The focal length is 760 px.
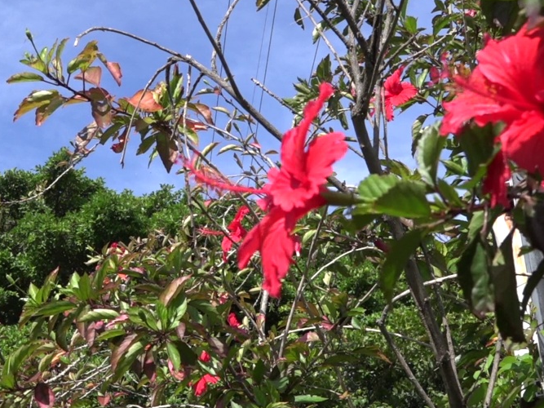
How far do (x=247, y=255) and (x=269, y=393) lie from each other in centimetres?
79

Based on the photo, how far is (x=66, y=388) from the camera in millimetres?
2111

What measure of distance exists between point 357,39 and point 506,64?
19.8 inches

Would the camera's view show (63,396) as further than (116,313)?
Yes

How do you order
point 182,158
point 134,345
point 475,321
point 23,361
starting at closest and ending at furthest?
point 182,158 < point 134,345 < point 23,361 < point 475,321

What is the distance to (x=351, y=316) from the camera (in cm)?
175

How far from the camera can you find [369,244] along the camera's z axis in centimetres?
143

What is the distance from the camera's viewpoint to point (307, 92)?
2100mm

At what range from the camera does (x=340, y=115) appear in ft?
6.31

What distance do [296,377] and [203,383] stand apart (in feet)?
0.91

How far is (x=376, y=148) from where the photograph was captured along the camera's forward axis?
1168 mm

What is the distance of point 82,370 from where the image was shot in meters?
1.99

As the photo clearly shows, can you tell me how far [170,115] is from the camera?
1.48 m

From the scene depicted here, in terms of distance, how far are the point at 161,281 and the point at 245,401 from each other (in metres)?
0.37

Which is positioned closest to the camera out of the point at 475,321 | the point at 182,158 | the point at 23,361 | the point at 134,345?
the point at 182,158

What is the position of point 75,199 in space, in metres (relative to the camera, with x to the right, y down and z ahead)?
(-2.71, -0.06, 10.48)

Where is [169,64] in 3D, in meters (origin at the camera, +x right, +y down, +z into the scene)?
(-0.19, -0.26, 1.40)

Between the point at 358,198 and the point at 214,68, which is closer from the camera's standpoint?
the point at 358,198

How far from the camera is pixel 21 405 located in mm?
1763

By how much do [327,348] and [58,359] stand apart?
606 mm

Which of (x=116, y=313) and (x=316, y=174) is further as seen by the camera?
(x=116, y=313)

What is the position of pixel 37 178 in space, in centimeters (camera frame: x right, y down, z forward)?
(-335, -37, 1080)

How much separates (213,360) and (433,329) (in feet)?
1.86
